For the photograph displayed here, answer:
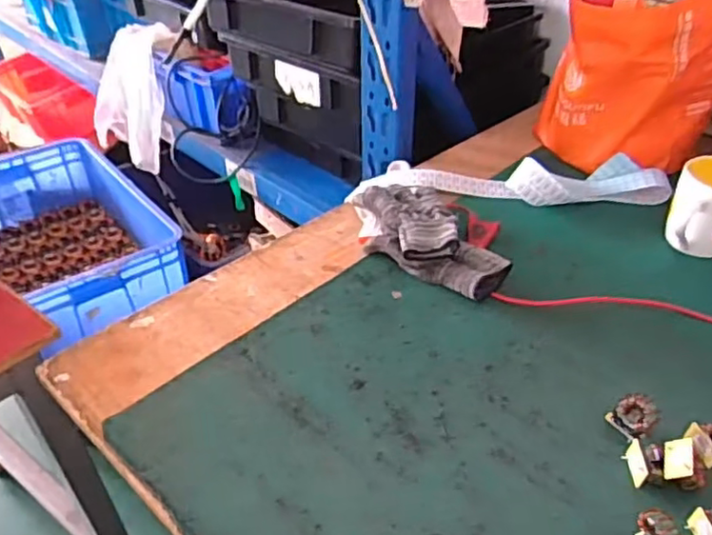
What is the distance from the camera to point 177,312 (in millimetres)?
687

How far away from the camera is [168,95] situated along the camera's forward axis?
137.7cm

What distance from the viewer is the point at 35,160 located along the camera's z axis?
167.0 centimetres

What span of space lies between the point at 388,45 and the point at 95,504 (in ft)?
2.30

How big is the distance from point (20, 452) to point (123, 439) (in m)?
0.64

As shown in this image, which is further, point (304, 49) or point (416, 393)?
point (304, 49)

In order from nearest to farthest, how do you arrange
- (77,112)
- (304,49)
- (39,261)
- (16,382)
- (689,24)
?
(16,382) → (689,24) → (304,49) → (39,261) → (77,112)

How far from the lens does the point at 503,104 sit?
1268mm

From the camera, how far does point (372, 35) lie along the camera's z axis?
34.66 inches

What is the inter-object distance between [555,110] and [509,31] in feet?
1.22

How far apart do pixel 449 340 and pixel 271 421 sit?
0.20m

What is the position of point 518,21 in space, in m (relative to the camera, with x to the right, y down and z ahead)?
(0.303, -0.448, 1.259)

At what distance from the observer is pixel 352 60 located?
97.6cm

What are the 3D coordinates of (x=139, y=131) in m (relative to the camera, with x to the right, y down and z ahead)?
(-0.447, -0.272, 1.400)

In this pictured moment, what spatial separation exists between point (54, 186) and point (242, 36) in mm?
836

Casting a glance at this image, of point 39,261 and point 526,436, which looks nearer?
point 526,436

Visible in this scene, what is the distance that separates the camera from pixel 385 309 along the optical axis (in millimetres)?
680

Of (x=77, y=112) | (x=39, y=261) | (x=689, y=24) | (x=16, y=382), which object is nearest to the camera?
(x=16, y=382)

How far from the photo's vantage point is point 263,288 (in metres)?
0.71

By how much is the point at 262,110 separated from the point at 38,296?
0.54m

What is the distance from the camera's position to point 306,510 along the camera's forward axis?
490mm

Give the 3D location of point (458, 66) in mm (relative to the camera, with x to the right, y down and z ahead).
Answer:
(158, -302, 1034)

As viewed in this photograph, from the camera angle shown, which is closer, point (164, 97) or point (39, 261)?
point (164, 97)
